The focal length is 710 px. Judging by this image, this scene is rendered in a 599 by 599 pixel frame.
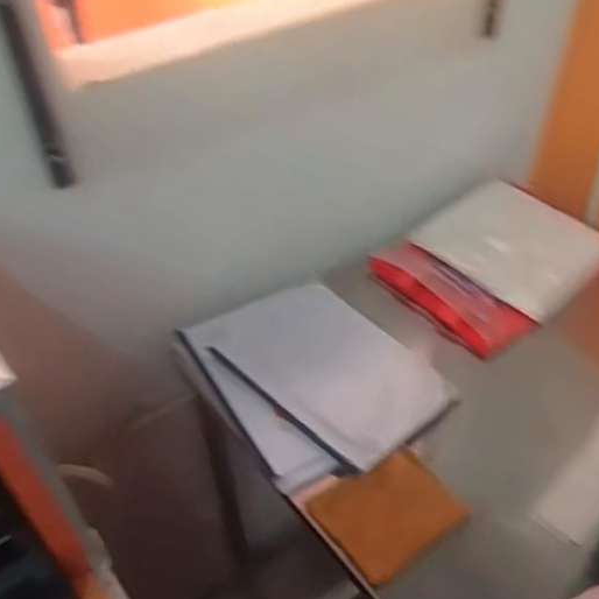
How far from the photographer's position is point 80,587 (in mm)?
764

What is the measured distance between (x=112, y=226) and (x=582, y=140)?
803 mm

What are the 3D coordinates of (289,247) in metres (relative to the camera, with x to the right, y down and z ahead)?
(-0.011, -0.073, 1.162)

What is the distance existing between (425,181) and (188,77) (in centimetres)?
44.7

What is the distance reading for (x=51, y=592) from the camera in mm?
751

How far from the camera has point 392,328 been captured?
1.088m

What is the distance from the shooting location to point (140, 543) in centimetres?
143.3

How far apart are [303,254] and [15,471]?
61.1cm

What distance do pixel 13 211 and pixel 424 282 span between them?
0.551 metres

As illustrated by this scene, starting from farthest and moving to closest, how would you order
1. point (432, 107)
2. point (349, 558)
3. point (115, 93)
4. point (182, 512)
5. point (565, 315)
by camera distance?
point (182, 512)
point (432, 107)
point (565, 315)
point (115, 93)
point (349, 558)

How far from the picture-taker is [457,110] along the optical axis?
1188 mm

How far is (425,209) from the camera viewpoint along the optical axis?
125.6cm

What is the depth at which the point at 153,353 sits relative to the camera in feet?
3.571

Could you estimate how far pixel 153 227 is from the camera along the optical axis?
3.306ft

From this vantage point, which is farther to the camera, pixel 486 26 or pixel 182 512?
pixel 182 512

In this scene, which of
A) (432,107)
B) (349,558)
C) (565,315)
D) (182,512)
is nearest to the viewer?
(349,558)

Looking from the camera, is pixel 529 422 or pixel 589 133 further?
pixel 589 133

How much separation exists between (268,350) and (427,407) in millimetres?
244

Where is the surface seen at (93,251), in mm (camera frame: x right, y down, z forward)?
(-254, -52, 955)

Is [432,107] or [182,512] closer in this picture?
[432,107]

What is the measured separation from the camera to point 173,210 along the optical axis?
40.10 inches

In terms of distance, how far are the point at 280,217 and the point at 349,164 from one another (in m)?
0.136

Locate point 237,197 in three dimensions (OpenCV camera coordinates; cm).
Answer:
(-8.4, -13.6, 107.7)
